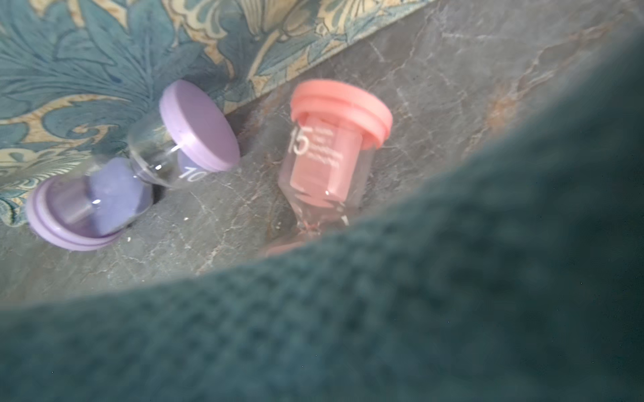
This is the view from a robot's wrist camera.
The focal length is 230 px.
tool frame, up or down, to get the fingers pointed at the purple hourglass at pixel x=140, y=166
up

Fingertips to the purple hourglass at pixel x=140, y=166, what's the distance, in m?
0.107 metres

